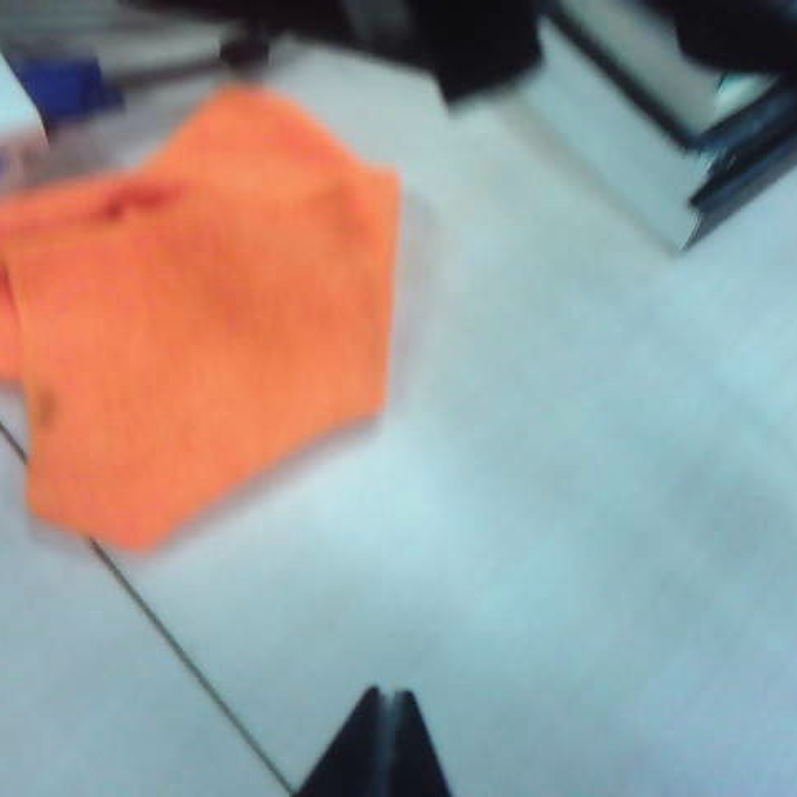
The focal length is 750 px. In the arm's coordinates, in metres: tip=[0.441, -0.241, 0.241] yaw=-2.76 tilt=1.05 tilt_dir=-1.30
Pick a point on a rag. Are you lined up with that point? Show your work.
Rag: pixel (201, 367)
Where the gripper would land if lowered straight down: (318, 796)
Gap right in the picture ≈ -0.065 m
Gap up in the picture ≈ 0.145 m
Picture right, in the arm's axes = (cos(yaw), sin(yaw)) = (cos(-2.76), sin(-2.76)) = (-0.928, -0.372)
Picture up, in the arm's axes = (-sin(yaw), cos(yaw)) = (0.372, -0.928)
Move = gap right × picture right + gap up × picture up = -0.065 × (-0.928, -0.372) + 0.145 × (0.372, -0.928) = (0.114, -0.110) m
Goal = tip + move = (0.441, -0.241) + (0.114, -0.110) = (0.555, -0.351) m
Length of the move = √(0.114² + (-0.110)²) = 0.158 m
Lined up (within 0.02 m)? 0.158 ≥ 0.02, so no
